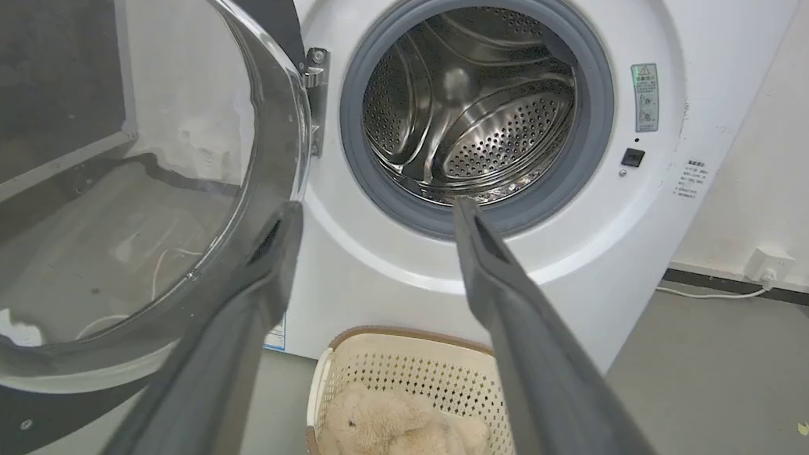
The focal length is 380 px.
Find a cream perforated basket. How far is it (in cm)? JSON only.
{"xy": [430, 364], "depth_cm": 61.0}
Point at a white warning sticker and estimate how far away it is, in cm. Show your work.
Location: (697, 173)
Edges: (684, 197), (701, 161)
Apparent span = √((701 - 684)² + (197 - 161)²) = 40 px
Real span ≈ 4.6 cm
Distance = focal length × real span / apparent span = 380 × 4.6 / 40 = 43.7 cm
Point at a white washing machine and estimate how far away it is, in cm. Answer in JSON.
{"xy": [530, 69], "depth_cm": 78.3}
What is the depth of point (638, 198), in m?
0.486
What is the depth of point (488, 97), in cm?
82.4
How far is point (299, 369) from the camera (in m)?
0.681
